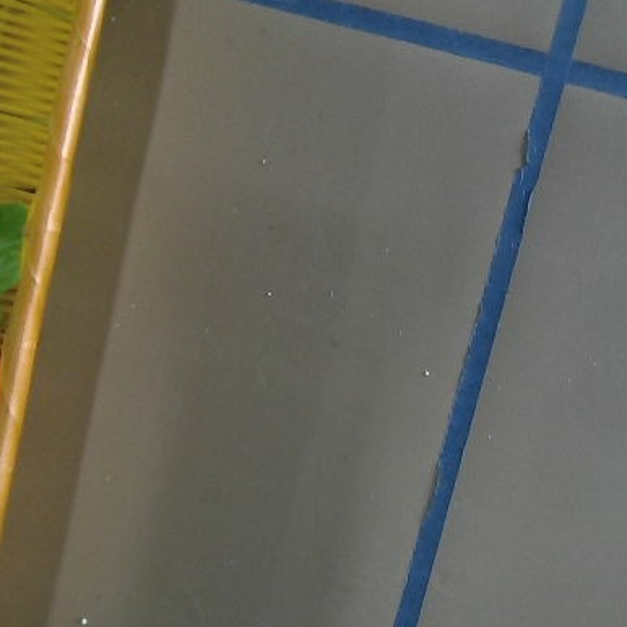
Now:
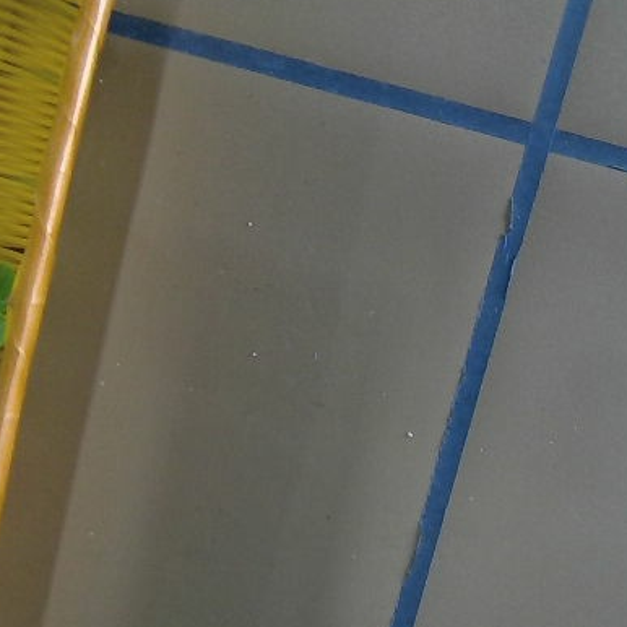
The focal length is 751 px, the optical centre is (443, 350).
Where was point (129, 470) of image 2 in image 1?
[145, 412]
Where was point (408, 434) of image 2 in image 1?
[425, 373]
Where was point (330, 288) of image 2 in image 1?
[345, 225]
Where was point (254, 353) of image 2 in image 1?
[269, 292]
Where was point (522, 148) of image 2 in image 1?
[538, 80]
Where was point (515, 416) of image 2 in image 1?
[534, 353]
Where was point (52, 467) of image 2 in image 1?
[68, 410]
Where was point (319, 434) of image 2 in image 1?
[335, 374]
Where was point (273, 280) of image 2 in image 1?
[288, 218]
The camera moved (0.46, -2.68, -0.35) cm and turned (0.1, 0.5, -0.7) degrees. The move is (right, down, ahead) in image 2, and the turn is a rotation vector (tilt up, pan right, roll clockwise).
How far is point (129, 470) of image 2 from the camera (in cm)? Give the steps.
Same point in image 1: (145, 412)
Lens distortion: small
With the camera's turn undone = (145, 412) rotated by (-0.1, -0.5, 0.7) degrees = (137, 410)
Parallax in y = 410 − 470 = -60 px
Pixels from centre = 410 − 350 = 60 px
Depth = (focal length × move down − pixels from centre × move ahead) / parallax = (751 × (-2.68) − 60 × (-0.35)) / (-60) = (-2012.68 − (-21)) / (-60) = -1991.68 / (-60) = 33.2 cm
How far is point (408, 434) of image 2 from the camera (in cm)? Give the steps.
Same point in image 1: (425, 373)
Lens distortion: small
With the camera's turn undone = (425, 373) rotated by (-0.1, -0.5, 0.7) degrees = (418, 374)
Parallax in y = 374 − 434 = -60 px
Pixels from centre = 374 − 350 = 24 px
Depth = (focal length × move down − pixels from centre × move ahead) / parallax = (751 × (-2.68) − 24 × (-0.35)) / (-60) = (-2012.68 − (-8.4)) / (-60) = -2004.28 / (-60) = 33.4 cm
